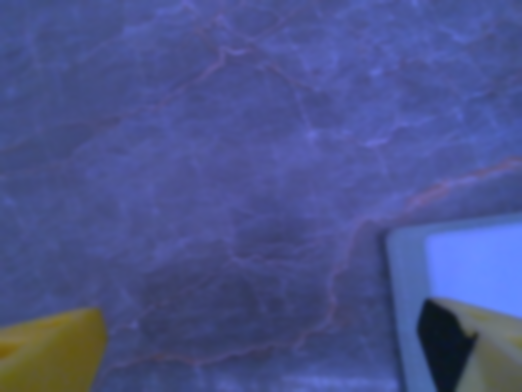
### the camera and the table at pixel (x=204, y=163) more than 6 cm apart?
yes

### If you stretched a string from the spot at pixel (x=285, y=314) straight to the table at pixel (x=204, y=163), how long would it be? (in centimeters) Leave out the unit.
7.1

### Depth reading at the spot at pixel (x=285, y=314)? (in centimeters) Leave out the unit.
13.0

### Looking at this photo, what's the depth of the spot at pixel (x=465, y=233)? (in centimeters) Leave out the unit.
12.6

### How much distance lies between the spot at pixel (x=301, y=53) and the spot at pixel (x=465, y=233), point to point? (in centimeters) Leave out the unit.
10.1

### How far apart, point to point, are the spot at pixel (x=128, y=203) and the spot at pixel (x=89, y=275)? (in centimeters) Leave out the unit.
3.4

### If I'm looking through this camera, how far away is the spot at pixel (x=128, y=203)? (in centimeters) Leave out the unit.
13.7

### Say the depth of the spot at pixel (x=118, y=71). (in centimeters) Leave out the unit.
14.3

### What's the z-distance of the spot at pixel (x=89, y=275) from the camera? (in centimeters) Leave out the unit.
13.4

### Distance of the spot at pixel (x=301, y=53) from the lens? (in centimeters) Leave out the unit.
14.1

